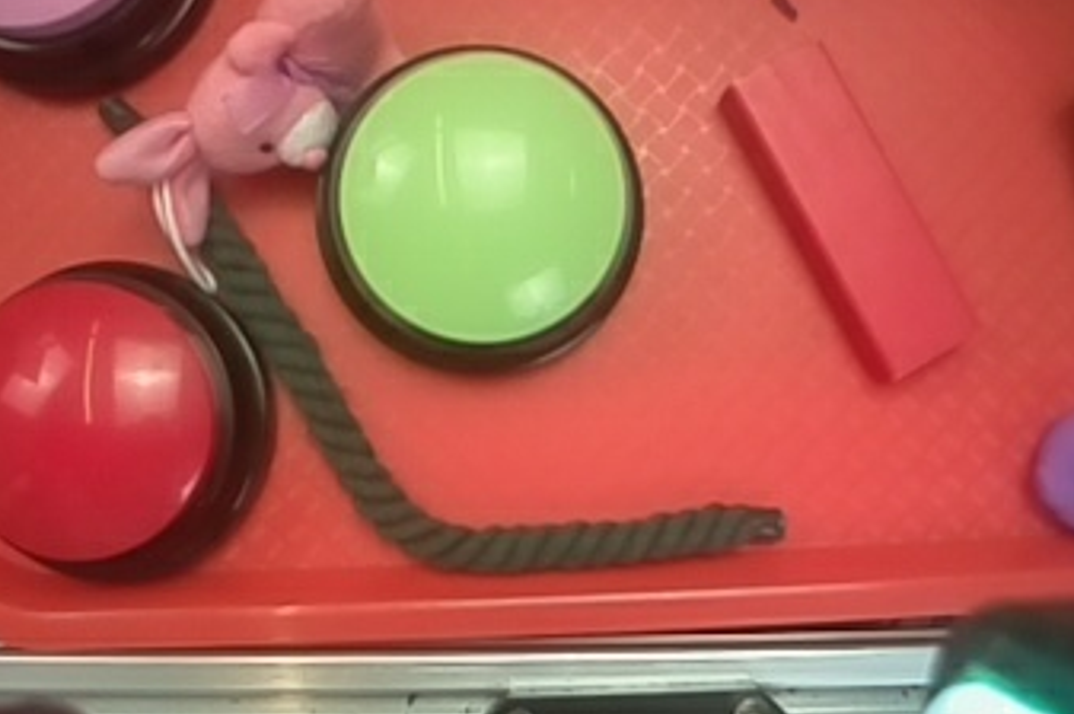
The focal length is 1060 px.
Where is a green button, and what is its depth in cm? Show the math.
Pixel: (486, 199)
Edge pixels: (323, 207), (638, 207)
Apparent size = 638 - 323 = 315 px
Real size ≈ 8.4 cm
Distance = focal length × real size / apparent size = 1060 × 8.4 / 315 = 28.3 cm
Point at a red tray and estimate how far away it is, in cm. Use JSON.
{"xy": [530, 578], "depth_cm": 30.7}
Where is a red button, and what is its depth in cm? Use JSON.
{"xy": [94, 415], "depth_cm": 28.4}
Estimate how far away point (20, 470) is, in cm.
28.5
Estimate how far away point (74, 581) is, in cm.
31.3
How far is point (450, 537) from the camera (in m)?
0.307
